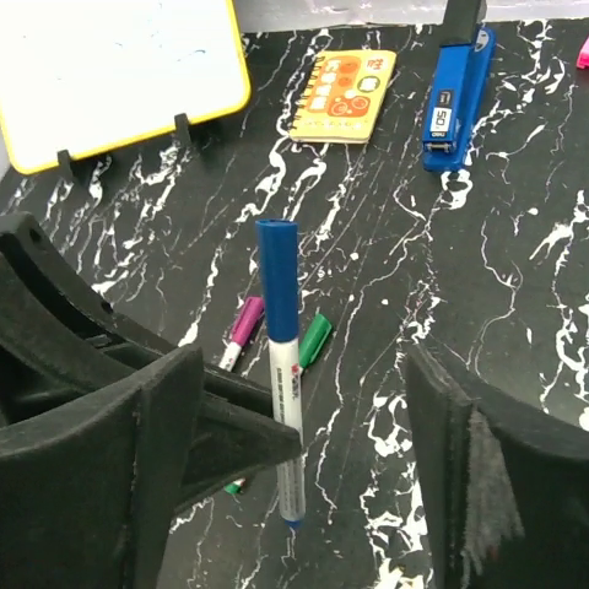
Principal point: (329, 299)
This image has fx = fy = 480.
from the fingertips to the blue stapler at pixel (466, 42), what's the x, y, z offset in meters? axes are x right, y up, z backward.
[0.114, 0.214, -0.219]

